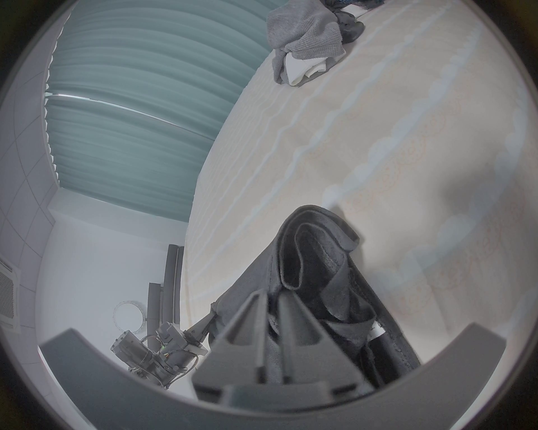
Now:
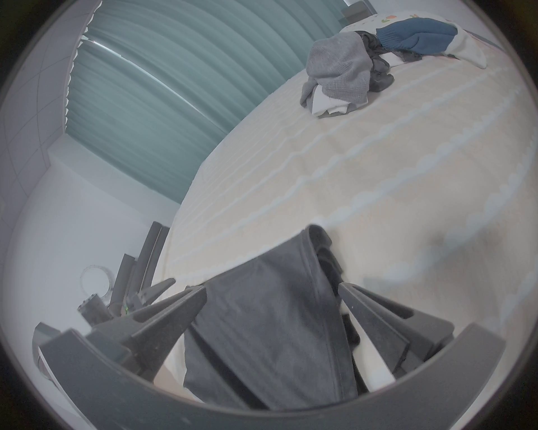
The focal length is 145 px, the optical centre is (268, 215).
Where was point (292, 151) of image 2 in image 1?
[280, 128]
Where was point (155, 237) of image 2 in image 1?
[174, 259]
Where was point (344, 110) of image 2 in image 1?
[323, 68]
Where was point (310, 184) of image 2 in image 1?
[310, 153]
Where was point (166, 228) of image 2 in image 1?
[182, 248]
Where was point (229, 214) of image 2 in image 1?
[232, 216]
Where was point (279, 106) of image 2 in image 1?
[256, 93]
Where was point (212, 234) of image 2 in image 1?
[221, 242]
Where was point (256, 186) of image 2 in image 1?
[252, 177]
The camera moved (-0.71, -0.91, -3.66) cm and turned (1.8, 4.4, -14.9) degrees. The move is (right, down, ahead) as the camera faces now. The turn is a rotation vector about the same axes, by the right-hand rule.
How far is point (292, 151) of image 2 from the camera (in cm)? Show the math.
Match in image 1: (280, 128)
Lens distortion: too large to triangulate
Estimated depth: about 27.1 cm
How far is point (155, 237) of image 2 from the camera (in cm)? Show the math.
Match in image 1: (174, 259)
Lens distortion: too large to triangulate
Estimated depth: about 185.5 cm
